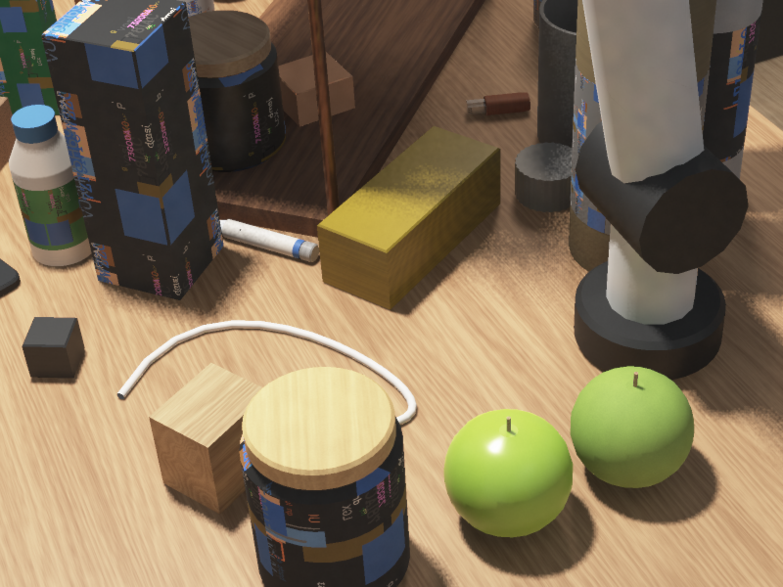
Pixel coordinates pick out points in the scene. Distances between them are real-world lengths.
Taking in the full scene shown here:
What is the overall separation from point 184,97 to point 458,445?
31.8 cm

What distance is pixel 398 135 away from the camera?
117.2cm

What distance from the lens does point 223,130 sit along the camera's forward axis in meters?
1.089

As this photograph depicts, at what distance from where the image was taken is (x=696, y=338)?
0.924m

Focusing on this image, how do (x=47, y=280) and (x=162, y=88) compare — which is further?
(x=47, y=280)

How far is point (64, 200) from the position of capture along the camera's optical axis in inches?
40.70

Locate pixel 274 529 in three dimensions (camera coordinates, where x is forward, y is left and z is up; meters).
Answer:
(0.767, 0.062, -0.126)

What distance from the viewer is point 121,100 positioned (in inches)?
36.55

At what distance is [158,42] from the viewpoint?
3.029 ft

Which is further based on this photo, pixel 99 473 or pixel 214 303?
pixel 214 303

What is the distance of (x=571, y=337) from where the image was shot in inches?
38.56

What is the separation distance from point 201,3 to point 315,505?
64.9 cm

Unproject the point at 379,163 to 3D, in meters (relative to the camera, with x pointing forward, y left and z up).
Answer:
(1.138, 0.010, 0.102)

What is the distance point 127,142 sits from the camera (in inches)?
37.41

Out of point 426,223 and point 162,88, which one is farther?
point 426,223

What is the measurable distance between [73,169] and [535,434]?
1.254 feet

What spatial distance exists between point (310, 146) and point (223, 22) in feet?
0.389
